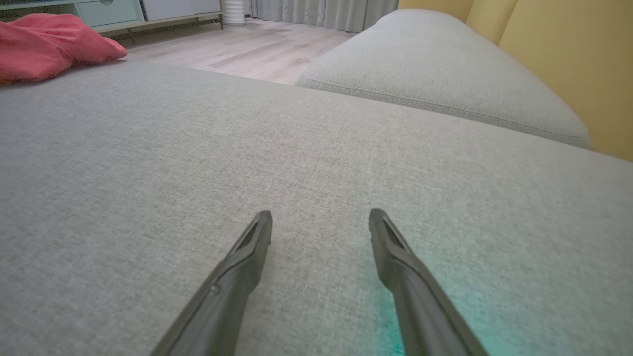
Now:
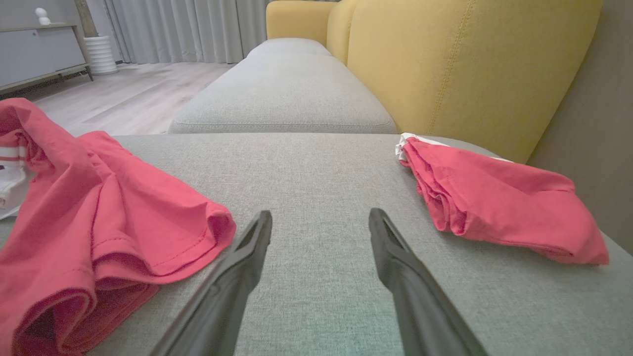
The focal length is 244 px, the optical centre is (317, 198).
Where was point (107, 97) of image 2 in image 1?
[231, 46]
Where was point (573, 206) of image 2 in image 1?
out of view
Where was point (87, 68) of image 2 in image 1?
[220, 16]
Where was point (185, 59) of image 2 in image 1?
[306, 21]
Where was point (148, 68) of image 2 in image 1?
[271, 25]
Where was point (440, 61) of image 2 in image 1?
out of view
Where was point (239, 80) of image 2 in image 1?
[380, 42]
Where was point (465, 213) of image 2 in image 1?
out of view
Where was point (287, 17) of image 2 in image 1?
out of view
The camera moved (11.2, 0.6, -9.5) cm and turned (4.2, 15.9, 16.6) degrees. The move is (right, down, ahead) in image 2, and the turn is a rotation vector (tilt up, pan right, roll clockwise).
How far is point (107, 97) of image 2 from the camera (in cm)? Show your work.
In image 1: (231, 46)
Lens distortion: too large to triangulate
Depth: about 180.9 cm
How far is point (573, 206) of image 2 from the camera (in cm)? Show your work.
In image 1: out of view, so can't triangulate
Depth: about 21.0 cm
